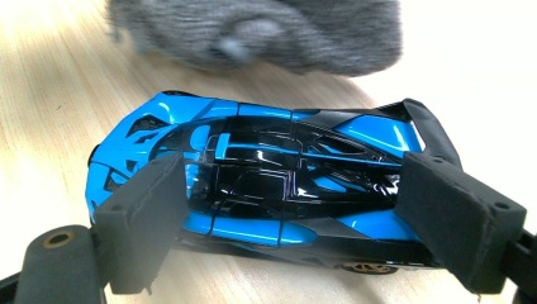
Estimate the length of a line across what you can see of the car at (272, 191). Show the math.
True span ≈ 6.2 cm
Edge pixels: (270, 257), (275, 107)
Span in the image = √((275 − 270)² + (257 − 107)²) = 150 px
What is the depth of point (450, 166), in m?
0.073
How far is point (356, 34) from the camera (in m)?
0.124
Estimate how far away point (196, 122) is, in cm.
12.0
